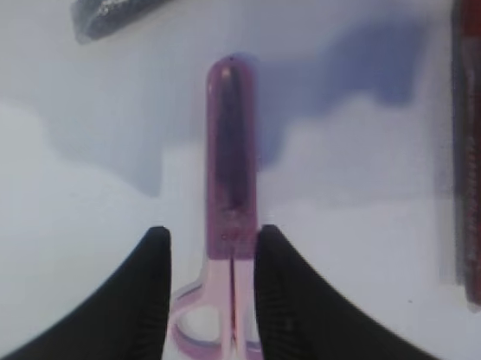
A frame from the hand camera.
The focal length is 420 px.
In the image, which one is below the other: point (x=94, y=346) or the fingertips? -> Point (x=94, y=346)
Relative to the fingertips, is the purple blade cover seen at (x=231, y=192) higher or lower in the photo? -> Higher
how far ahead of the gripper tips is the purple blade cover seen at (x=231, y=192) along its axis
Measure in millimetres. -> ~27 millimetres
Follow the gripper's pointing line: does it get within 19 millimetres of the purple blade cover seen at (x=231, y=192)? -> Yes
